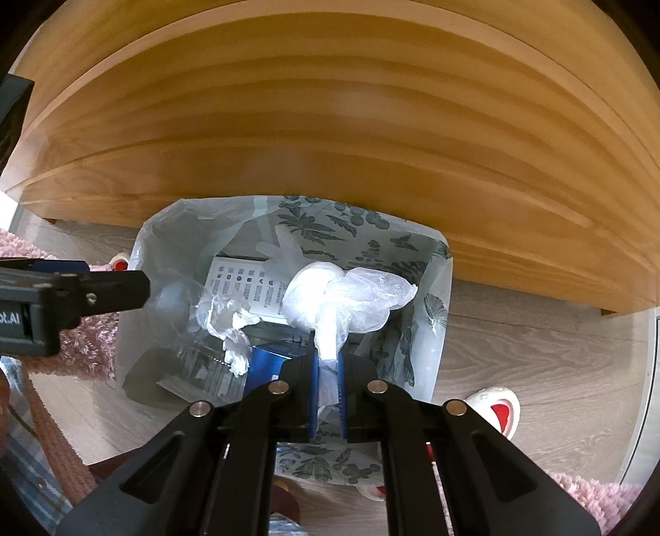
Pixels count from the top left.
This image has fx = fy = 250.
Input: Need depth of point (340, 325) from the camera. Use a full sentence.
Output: Point (340, 325) appears at a camera distance of 11.3 centimetres.
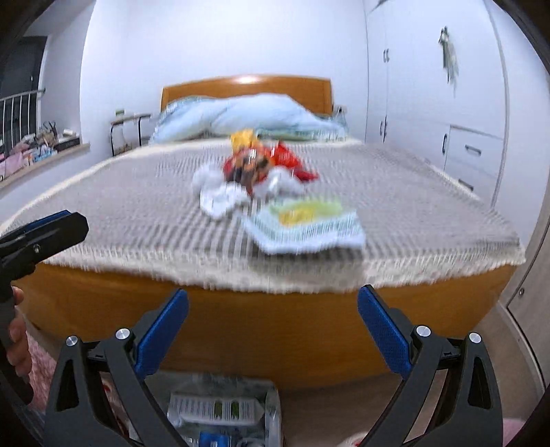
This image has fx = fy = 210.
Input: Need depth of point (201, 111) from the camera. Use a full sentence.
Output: Point (201, 111) appears at a camera distance of 140.6 centimetres.
